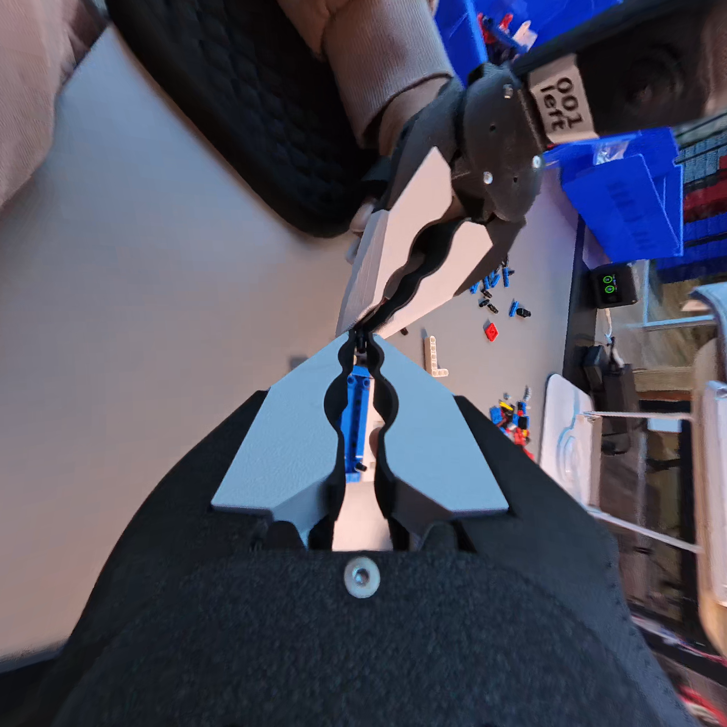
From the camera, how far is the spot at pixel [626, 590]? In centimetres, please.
245.4cm

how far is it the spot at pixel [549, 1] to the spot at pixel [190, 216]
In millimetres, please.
568mm

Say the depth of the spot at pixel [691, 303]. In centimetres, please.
42.3cm

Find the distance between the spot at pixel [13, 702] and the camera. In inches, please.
4.8in

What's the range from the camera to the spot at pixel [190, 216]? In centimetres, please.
18.2cm

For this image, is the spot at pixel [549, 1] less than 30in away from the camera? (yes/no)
yes

